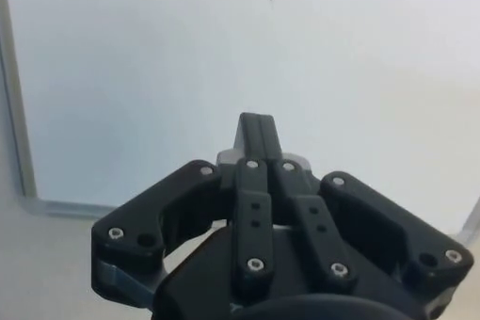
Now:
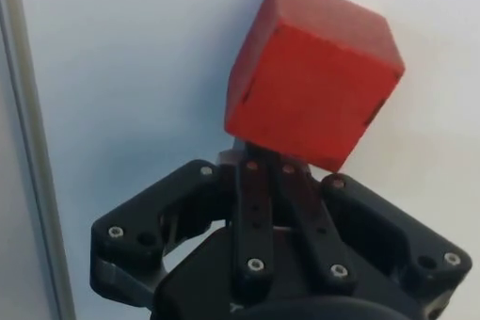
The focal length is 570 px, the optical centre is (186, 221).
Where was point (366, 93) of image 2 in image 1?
out of view
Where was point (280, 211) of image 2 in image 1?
moved
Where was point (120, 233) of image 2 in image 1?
moved
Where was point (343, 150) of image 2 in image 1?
out of view
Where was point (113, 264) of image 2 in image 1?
moved
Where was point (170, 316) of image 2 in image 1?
on the gripper
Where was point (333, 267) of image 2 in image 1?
moved
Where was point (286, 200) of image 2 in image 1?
moved
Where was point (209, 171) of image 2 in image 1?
moved
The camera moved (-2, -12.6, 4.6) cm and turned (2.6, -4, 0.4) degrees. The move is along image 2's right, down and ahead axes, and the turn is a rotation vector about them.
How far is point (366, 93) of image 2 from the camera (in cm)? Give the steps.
Match in image 1: out of view, so can't triangulate
Estimated depth ≈ 18.9 cm
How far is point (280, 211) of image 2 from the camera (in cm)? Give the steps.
Match in image 1: it moved, so can't triangulate
Estimated depth ≈ 17.8 cm
